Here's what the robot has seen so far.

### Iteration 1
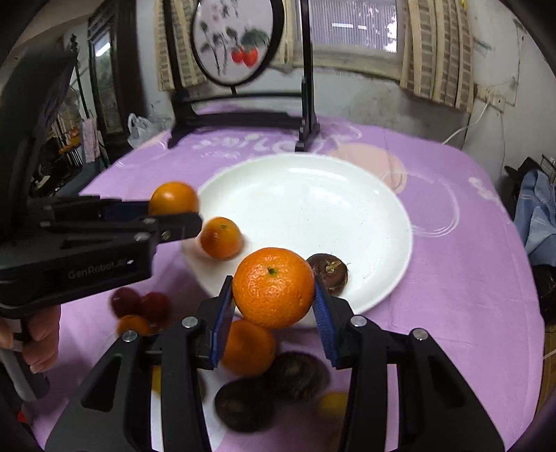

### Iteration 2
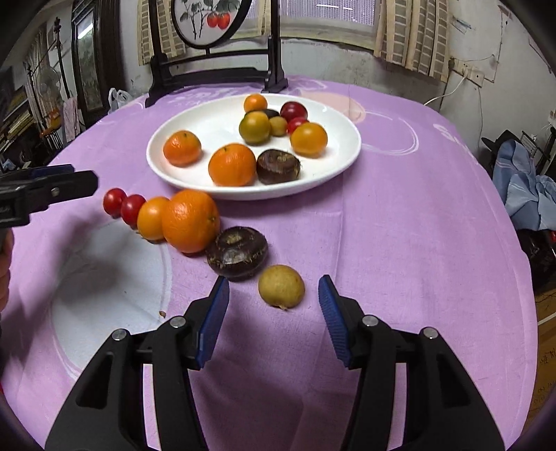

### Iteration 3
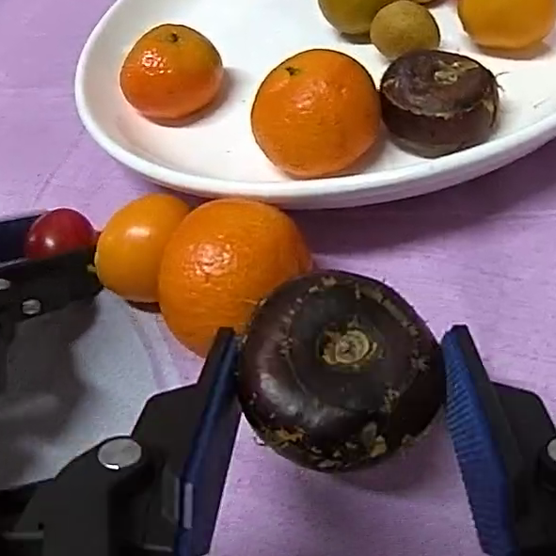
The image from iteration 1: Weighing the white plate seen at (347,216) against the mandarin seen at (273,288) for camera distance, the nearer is the mandarin.
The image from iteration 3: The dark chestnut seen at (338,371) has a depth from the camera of 11 centimeters.
